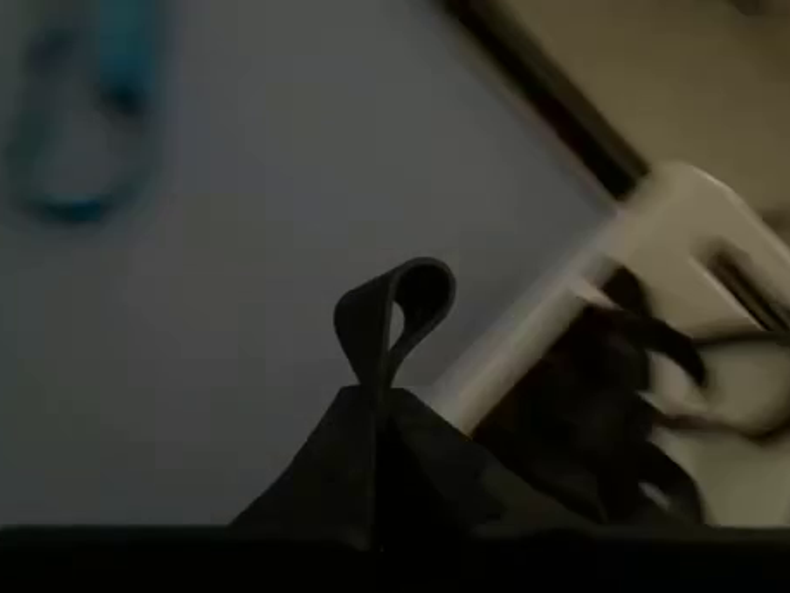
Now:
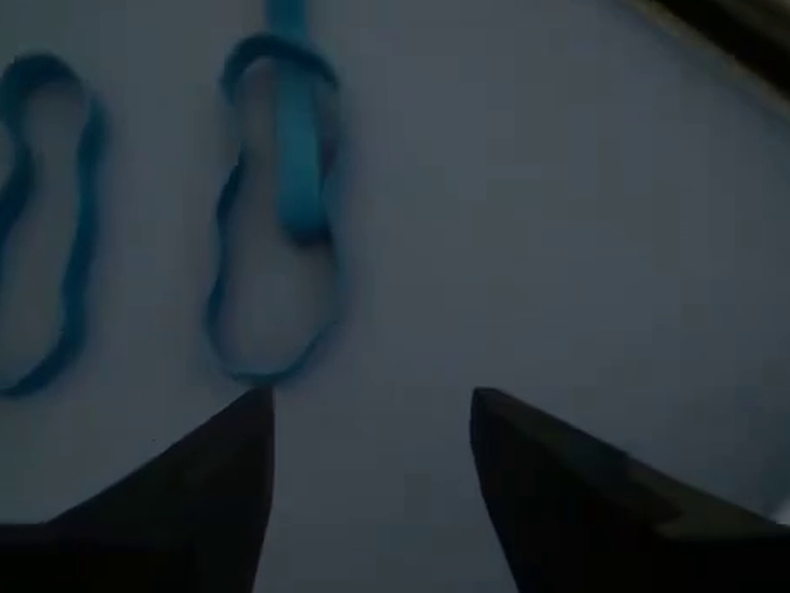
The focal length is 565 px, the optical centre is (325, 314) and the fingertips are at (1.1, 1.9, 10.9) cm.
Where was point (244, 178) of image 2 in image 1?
[63, 40]
